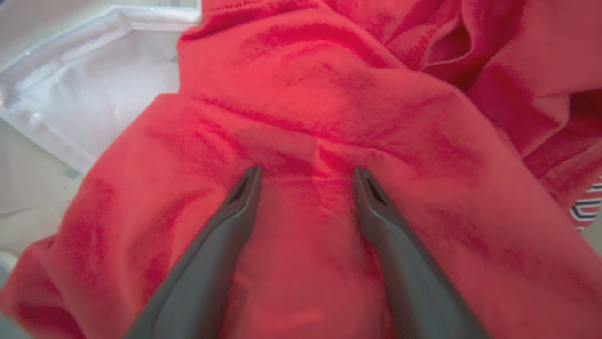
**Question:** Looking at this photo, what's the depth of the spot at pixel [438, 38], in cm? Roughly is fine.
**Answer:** 9 centimetres from the camera.

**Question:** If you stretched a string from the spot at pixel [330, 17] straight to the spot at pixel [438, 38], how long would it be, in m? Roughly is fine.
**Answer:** About 0.05 metres, straight-line.

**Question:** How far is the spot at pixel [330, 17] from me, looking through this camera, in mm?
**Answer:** Close to 97 millimetres.

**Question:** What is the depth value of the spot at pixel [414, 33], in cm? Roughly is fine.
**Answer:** Maybe 10 centimetres.

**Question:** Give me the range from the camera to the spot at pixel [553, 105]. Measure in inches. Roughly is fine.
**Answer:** Approximately 3 inches.

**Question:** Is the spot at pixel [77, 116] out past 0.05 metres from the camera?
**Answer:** Yes

